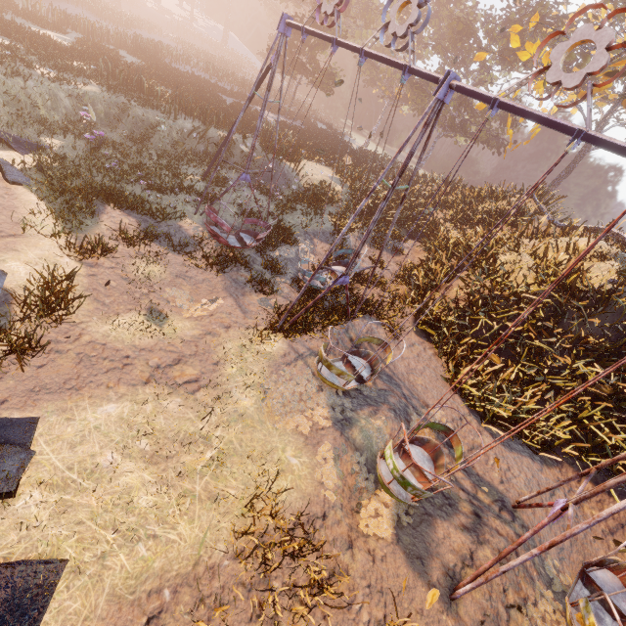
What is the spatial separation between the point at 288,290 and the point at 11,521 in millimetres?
7765

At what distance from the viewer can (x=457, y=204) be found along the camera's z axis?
19922 mm

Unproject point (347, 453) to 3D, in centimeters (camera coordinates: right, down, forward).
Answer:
(71, 288, 641)

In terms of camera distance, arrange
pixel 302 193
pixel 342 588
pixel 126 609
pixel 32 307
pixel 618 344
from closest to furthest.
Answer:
pixel 126 609 → pixel 342 588 → pixel 32 307 → pixel 618 344 → pixel 302 193

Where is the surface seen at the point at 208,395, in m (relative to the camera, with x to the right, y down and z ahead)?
(-1.95, 1.55, 5.85)

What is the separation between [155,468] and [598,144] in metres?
7.79

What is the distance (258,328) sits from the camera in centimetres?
807

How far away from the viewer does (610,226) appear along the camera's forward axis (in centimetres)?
415

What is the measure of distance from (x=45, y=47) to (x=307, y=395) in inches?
902

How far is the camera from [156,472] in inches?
184

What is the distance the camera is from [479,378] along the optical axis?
950 cm

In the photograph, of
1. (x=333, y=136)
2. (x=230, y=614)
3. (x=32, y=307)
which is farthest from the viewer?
(x=333, y=136)

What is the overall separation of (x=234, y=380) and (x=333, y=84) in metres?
33.4

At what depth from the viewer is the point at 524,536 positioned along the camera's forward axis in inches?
196

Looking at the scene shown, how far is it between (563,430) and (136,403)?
33.8 ft

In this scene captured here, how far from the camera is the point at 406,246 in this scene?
17109 millimetres

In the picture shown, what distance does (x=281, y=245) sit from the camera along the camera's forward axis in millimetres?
12305

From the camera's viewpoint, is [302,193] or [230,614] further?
[302,193]

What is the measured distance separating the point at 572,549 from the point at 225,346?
9.17m

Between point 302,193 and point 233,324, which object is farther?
point 302,193

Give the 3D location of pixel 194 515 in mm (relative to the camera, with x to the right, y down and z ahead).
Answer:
(-1689, 2885, 4449)

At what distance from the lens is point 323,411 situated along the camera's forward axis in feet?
23.4
